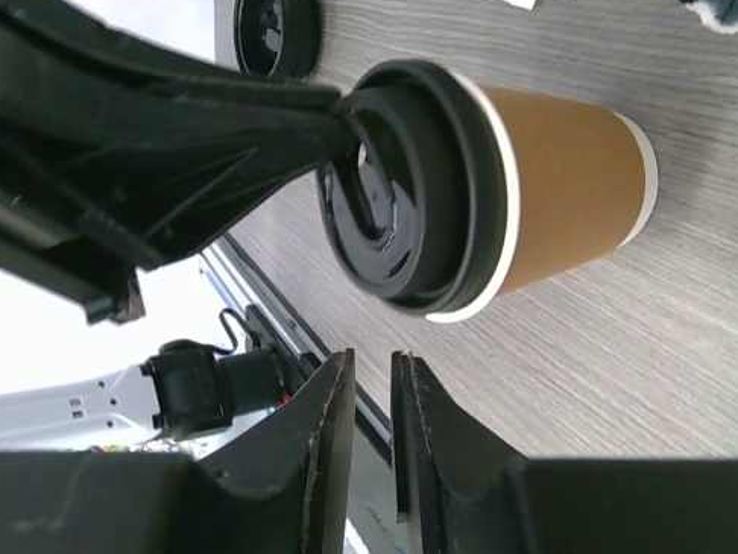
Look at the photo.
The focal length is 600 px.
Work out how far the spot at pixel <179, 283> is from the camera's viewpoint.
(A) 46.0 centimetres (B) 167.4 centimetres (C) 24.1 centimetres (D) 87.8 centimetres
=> D
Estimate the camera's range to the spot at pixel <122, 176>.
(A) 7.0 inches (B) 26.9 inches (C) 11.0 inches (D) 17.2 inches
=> A
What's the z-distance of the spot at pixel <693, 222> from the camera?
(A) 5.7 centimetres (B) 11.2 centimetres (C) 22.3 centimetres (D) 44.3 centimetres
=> C
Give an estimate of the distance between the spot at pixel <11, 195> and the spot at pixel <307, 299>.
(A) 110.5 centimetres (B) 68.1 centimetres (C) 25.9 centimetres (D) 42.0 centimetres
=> D
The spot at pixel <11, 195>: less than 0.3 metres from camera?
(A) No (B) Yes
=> B
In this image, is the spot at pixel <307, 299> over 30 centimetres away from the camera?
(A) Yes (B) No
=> A
